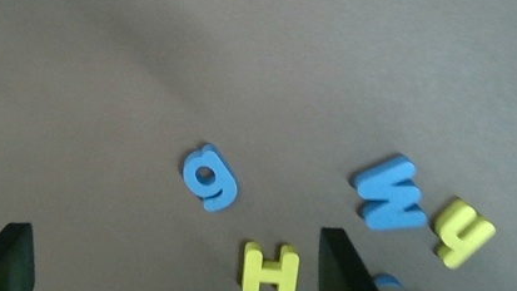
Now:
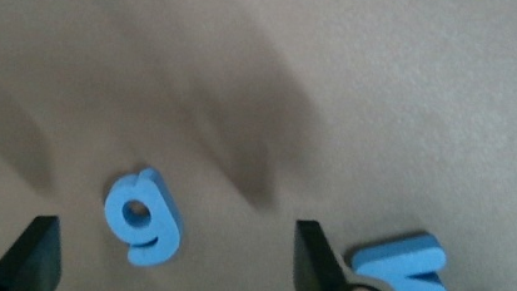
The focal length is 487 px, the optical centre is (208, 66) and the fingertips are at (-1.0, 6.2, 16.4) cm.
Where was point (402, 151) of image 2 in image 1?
[373, 102]
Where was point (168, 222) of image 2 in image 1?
[228, 178]
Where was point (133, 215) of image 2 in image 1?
[203, 177]
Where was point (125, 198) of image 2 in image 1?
[196, 166]
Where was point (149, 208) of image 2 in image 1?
[213, 170]
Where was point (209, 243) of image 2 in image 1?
[257, 188]
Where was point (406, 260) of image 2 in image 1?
[389, 174]
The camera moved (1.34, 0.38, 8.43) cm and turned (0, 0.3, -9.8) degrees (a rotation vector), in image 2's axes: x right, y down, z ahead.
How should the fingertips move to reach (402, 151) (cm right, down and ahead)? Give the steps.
Same point in image 1: (373, 102)
Lens distortion: small
Without the rotation = (373, 102) rotated by (0, -0.3, 9.8) degrees = (362, 129)
Parallax in x = 362 - 402 = -40 px
Pixels from centre = 362 - 208 = 154 px
Depth = (focal length * move right - pixels from centre * move ahead) / parallax = (487 * 1.34 - 154 * 8.43) / (-40) = (652.58 - 1298.22) / (-40) = -645.64 / (-40) = 16.1 cm
Right of the camera = (x - centre x) * depth / focal length = (402 - 208) * 16.1 / 487 = 6.4 cm
Down from the camera = (y - centre y) * depth / focal length = (151 - 66) * 16.1 / 487 = 2.8 cm
From the fingertips = (right, down, depth) - fingertips = (6.4, 2.8, 16.1) - (-1.0, 6.2, 16.4) = (7.4, -3.4, -0.3) cm
Between the fingers? no
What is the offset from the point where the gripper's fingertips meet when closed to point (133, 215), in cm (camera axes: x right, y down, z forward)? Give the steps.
Same point in image 1: (203, 177)
Lens distortion: small
Without the rotation = (203, 177) rotated by (0, -0.3, 9.8) degrees = (182, 174)
Parallax in x = 182 - 133 = 49 px
Pixels from centre = 182 - 208 = -26 px
Depth = (focal length * move right - pixels from centre * move ahead) / parallax = (487 * 1.34 - (-26) * 8.43) / 49 = (652.58 - (-219.18)) / 49 = 871.76 / 49 = 17.8 cm
Right of the camera = (x - centre x) * depth / focal length = (133 - 208) * 17.8 / 487 = -2.7 cm
Down from the camera = (y - centre y) * depth / focal length = (215 - 66) * 17.8 / 487 = 5.4 cm
From the fingertips = (right, down, depth) - fingertips = (-2.7, 5.4, 17.8) - (-1.0, 6.2, 16.4) = (-1.7, -0.8, 1.4) cm
Between the fingers? maybe
